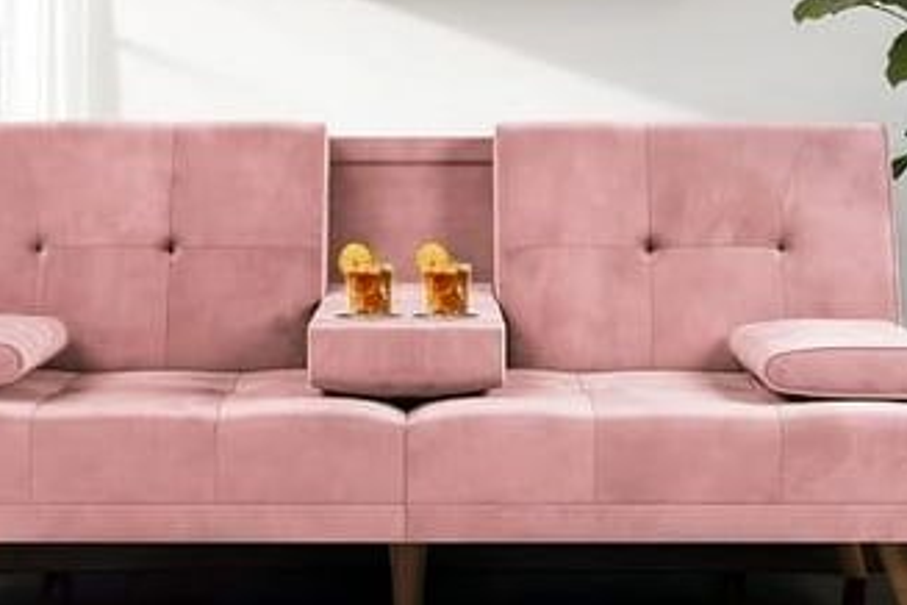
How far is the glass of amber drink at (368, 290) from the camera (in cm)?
322.9
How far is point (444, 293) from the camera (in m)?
3.256
